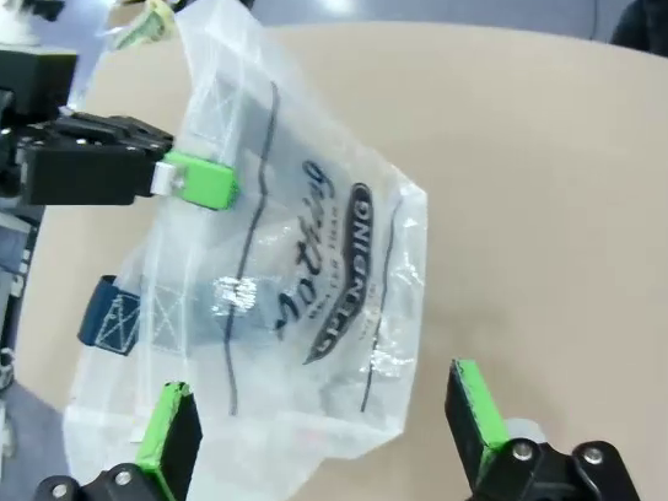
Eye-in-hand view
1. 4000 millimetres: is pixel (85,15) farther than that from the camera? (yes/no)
no
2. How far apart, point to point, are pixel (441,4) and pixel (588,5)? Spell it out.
six hundred three millimetres
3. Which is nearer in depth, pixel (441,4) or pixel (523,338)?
pixel (523,338)
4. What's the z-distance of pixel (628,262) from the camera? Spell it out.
three hundred seventy-four millimetres
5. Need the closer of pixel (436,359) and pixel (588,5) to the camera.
pixel (436,359)
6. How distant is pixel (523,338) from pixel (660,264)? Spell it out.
one hundred sixty-five millimetres
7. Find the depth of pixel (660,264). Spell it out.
three hundred sixty-one millimetres
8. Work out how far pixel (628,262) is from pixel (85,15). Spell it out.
three thousand one hundred fourteen millimetres
